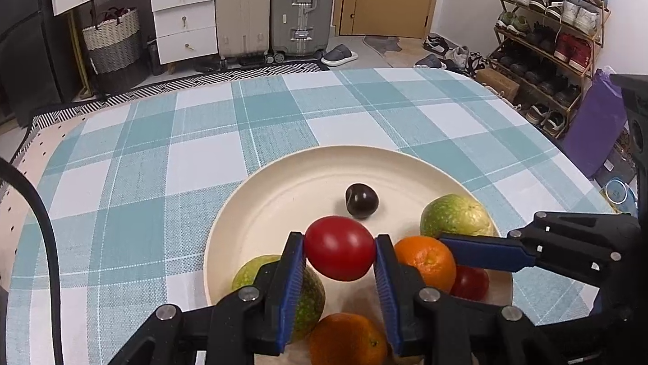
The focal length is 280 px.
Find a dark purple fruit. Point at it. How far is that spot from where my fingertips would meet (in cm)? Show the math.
Where the fingertips would meet: pixel (338, 241), depth ≈ 13.1 cm
Dark purple fruit: pixel (360, 201), depth ≈ 23.1 cm
Forward = object depth - fingertip depth = 23.1 - 13.1 = 10.0 cm
Right of the fingertips ≈ 1.8 cm
Down from the fingertips ≈ -0.8 cm
Straight-line distance = sqrt(forward^2 + right^2 + down^2) = sqrt(10.0^2 + 1.8^2 + (-0.8)^2) = 10.2 cm
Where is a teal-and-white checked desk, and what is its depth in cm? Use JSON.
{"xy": [134, 174], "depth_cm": 25.2}
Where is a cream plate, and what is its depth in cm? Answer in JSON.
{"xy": [266, 198], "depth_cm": 23.5}
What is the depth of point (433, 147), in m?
0.340
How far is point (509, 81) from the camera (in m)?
1.616
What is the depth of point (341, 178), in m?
0.269
